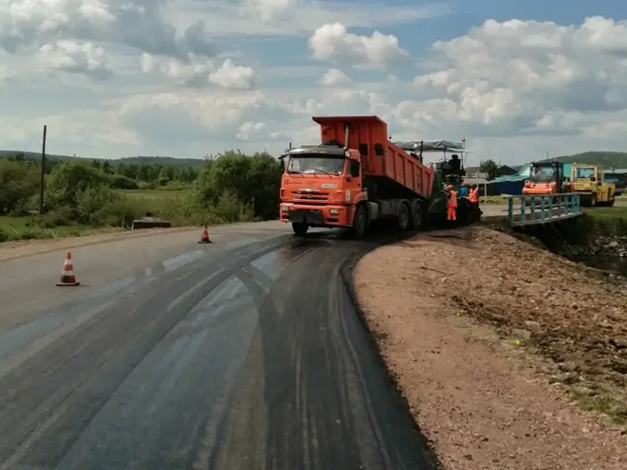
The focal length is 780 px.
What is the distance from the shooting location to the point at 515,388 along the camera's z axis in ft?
25.6

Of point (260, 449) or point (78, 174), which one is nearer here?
point (260, 449)

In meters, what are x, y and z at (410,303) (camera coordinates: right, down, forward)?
(1.52, 1.08, 12.31)

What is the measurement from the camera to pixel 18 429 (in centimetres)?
593

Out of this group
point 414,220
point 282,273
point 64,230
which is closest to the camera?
point 282,273

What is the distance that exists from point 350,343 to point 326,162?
12261 mm

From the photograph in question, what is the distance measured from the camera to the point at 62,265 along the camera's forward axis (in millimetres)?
15668

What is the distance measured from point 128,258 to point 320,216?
5783 mm

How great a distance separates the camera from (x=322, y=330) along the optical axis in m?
9.75

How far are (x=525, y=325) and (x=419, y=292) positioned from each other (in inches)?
80.7

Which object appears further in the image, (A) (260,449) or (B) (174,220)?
(B) (174,220)

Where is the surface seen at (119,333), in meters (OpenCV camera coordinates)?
(-2.29, 1.16, 9.24)

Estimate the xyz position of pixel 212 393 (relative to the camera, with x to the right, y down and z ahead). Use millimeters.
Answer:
(-904, 1415, 6976)

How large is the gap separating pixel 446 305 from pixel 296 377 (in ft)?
18.4

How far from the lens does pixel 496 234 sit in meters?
27.0

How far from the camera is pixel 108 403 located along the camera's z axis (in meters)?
6.60

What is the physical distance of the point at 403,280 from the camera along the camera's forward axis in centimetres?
1474

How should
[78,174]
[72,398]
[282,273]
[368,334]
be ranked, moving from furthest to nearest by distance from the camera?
[78,174], [282,273], [368,334], [72,398]

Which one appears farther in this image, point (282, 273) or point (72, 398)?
point (282, 273)

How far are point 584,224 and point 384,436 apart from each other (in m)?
32.6

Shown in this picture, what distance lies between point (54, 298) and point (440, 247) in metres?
12.2

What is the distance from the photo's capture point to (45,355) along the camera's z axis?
26.7ft

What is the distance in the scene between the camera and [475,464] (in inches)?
221
